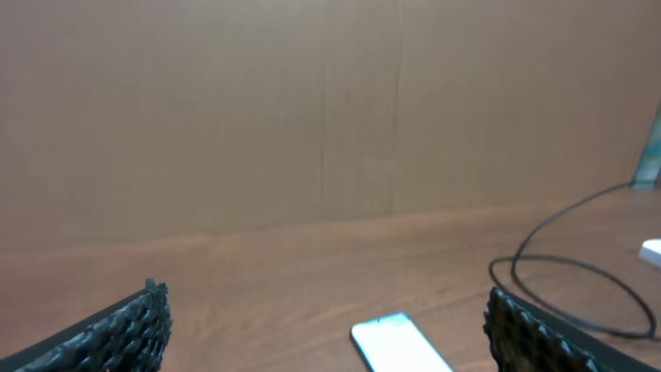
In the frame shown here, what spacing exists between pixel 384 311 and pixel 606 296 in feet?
1.024

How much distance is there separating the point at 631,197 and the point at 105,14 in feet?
3.728

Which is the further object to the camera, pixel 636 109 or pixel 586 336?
pixel 636 109

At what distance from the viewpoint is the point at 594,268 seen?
1.708 feet

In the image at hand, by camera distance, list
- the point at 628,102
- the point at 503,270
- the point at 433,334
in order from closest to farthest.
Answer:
1. the point at 433,334
2. the point at 503,270
3. the point at 628,102

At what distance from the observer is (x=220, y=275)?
0.505m

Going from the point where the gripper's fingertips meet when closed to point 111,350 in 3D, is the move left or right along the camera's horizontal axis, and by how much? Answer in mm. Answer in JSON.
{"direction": "left", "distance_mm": 46}

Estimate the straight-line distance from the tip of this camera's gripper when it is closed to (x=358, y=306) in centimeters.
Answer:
36.6

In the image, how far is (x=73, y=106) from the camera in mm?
525

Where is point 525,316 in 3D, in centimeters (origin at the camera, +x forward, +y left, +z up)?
(7.9, -4.6, -3.1)

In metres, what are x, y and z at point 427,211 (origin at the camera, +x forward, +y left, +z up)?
(0.730, -0.208, -0.054)

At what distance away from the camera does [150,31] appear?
516 mm

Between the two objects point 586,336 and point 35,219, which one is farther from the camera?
point 35,219

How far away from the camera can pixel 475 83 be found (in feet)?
2.197

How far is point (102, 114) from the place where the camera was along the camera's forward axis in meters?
0.537

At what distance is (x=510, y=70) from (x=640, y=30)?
0.318 m

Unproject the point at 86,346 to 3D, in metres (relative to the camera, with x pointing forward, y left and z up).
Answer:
(0.064, 0.047, -0.031)

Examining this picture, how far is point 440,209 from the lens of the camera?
741mm

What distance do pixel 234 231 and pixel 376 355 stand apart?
38.3cm

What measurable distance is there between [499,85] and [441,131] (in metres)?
0.152

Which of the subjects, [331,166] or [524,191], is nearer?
[331,166]

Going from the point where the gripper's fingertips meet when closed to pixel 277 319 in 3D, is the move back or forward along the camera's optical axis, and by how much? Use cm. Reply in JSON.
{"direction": "forward", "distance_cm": 32.0}

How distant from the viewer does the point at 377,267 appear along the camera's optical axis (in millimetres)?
525

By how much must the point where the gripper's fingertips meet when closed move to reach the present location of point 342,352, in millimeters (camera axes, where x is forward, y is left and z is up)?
(271, -13, -148)

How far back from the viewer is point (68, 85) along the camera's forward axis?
1.690 feet

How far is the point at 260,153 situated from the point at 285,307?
0.950ft

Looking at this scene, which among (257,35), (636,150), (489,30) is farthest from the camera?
(636,150)
